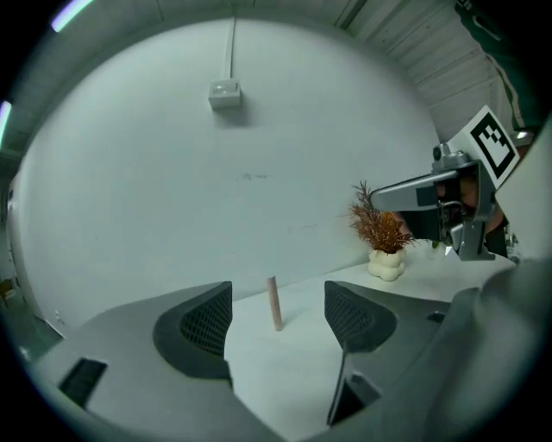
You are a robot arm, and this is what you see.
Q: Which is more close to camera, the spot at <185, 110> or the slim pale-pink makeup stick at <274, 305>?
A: the slim pale-pink makeup stick at <274, 305>
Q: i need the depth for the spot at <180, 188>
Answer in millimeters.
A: 287 millimeters
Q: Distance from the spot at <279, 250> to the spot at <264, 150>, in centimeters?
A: 27.5 centimeters
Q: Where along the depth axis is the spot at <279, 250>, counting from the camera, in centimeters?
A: 34.6 centimeters
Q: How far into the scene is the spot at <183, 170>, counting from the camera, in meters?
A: 0.286 meters
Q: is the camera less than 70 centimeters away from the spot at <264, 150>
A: yes
